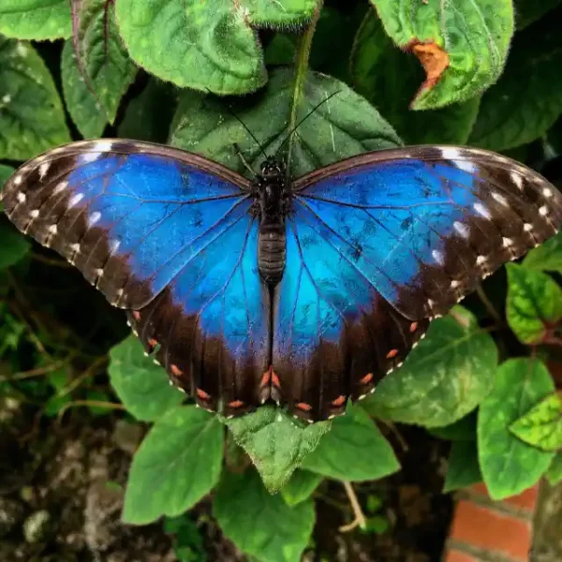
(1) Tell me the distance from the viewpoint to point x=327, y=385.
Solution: Approximately 24 cm.
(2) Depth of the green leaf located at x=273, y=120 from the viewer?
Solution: Approximately 23 cm.
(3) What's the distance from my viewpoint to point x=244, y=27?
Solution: Approximately 21 cm.
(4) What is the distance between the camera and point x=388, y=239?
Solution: Approximately 24 cm.
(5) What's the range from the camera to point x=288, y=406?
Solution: Approximately 23 cm.
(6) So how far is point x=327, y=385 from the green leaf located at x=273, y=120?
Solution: Approximately 6 cm.
